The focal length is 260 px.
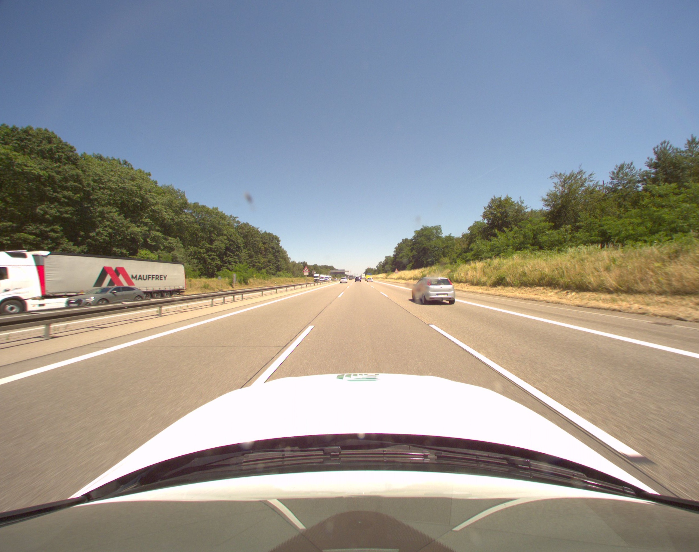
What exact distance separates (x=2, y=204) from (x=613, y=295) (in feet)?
224

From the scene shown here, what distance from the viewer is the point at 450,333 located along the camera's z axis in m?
6.71

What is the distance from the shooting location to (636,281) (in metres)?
11.6

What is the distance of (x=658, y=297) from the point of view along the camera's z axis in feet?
33.1

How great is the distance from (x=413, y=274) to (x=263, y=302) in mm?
48461

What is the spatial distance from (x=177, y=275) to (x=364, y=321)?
28.9 meters

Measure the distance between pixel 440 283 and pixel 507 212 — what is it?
5058cm

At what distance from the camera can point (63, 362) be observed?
4865mm

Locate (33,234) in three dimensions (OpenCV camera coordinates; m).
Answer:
(-49.28, -5.98, 40.12)

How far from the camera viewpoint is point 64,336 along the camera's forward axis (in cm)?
736

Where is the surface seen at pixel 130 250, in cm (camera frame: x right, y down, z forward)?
(-4500, -470, 5269)

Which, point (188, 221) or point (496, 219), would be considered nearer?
point (496, 219)

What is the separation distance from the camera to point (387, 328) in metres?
7.50

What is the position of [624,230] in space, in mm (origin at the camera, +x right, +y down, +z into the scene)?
(26780, -4263, 25965)

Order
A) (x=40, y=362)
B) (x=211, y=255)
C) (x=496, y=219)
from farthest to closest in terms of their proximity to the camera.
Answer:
(x=211, y=255)
(x=496, y=219)
(x=40, y=362)

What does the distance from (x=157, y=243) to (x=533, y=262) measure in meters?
62.4

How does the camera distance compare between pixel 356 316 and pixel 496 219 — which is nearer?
pixel 356 316

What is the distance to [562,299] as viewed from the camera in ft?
43.7

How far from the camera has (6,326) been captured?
5977 millimetres

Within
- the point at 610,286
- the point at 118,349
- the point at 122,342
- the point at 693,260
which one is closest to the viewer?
the point at 118,349

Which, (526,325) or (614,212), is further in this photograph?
(614,212)

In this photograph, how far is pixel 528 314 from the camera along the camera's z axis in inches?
392

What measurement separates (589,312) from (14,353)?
16.8 m
